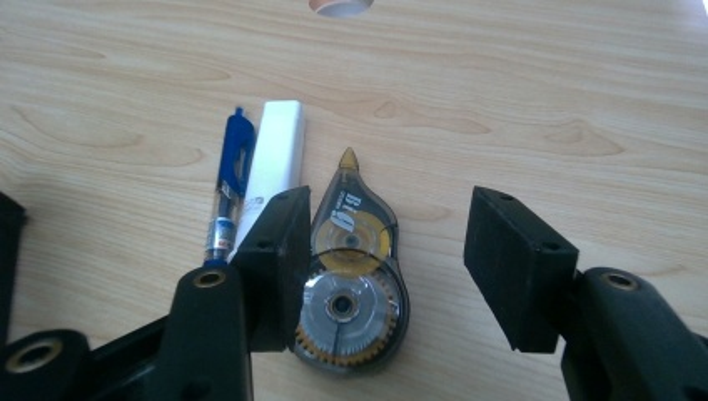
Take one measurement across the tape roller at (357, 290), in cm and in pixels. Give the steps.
Physical span ≈ 7.4 cm
Edges: (345, 373), (372, 192)
Span in pixels = √((372 − 345)² + (373 − 192)²) = 183 px
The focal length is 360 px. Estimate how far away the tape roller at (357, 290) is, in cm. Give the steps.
Depth = focal length × physical span ÷ span in pixels = 360 × 7.4 ÷ 183 = 14.6 cm
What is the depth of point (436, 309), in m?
0.148
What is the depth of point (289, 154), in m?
0.168
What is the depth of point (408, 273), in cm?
15.7
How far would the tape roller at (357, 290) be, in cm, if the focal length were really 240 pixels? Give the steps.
Depth = focal length × physical span ÷ span in pixels = 240 × 7.4 ÷ 183 = 9.7 cm
